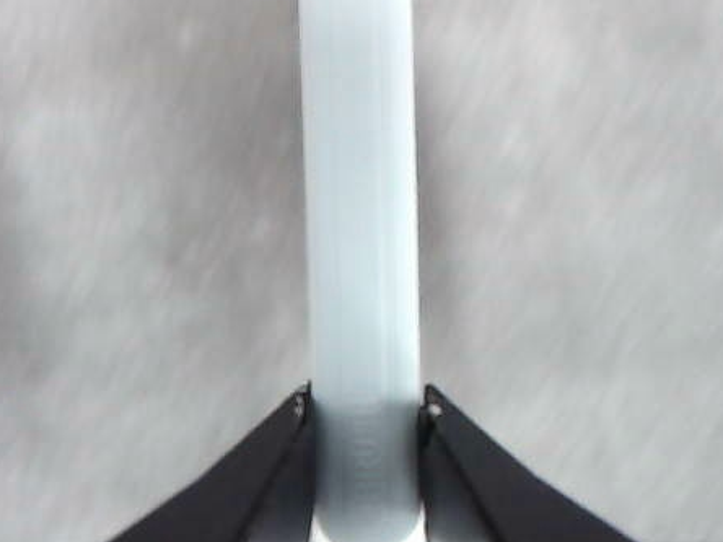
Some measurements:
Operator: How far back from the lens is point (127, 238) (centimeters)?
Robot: Roughly 22.5 centimeters.
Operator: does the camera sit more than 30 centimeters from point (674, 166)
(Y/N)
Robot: N
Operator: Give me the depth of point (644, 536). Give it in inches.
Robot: Roughly 9.0 inches.
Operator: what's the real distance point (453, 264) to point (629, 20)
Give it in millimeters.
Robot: Approximately 113 millimeters.
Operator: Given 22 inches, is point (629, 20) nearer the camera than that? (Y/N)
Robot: Y
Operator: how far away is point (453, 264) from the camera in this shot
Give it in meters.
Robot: 0.237 meters.
